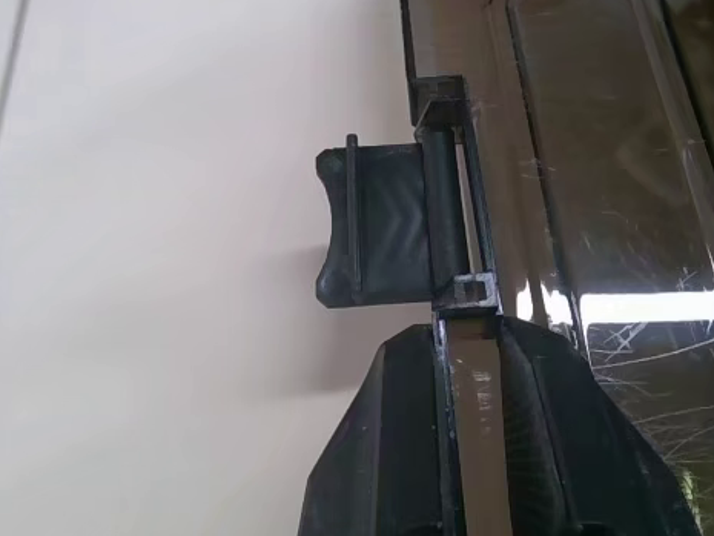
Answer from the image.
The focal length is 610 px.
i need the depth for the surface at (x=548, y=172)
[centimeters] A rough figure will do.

12 centimeters or so.

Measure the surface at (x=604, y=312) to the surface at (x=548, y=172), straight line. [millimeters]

approx 32 millimeters

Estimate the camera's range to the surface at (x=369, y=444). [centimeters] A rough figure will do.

Roughly 7 centimeters.

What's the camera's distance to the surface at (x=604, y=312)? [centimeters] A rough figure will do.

About 11 centimeters from the camera.

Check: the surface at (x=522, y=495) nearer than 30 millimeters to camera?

no

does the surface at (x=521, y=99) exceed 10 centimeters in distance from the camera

yes

